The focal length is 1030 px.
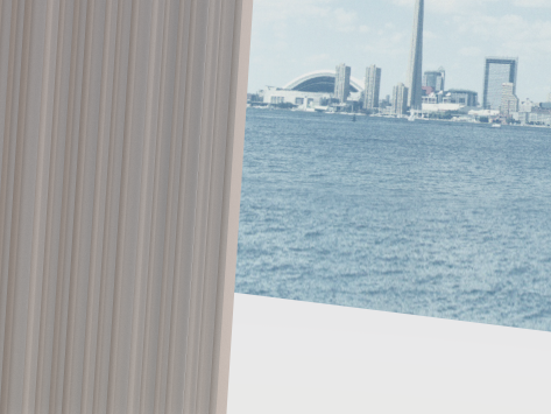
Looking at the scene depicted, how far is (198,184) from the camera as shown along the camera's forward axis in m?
2.13

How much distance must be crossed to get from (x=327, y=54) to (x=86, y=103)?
3064 cm

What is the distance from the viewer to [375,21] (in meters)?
31.7

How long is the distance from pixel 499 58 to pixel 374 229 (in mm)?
6464

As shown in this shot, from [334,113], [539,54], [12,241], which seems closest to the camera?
[12,241]

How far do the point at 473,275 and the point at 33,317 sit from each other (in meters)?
29.9

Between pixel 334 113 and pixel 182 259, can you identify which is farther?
pixel 334 113

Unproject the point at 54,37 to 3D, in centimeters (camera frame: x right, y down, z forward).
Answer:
(-44, -34, 206)

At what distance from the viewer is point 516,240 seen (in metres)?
30.7

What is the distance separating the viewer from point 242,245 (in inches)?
1326

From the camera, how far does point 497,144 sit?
1209 inches

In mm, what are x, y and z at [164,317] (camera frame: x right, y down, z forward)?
(-226, 225, 2142)

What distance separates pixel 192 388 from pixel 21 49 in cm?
78

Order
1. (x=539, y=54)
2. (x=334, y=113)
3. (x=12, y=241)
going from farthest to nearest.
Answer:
1. (x=334, y=113)
2. (x=539, y=54)
3. (x=12, y=241)

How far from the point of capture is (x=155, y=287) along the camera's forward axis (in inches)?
84.5

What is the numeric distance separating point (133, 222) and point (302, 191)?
30.8 metres

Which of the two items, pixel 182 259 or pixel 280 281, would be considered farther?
pixel 280 281

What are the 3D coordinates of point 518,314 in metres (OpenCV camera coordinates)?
(7.25, 3.18, 30.86)

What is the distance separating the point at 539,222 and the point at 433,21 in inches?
268

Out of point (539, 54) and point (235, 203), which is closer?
point (235, 203)

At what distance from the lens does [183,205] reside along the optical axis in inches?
83.6

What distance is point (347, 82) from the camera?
32.2m

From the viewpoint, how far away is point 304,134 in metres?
32.7
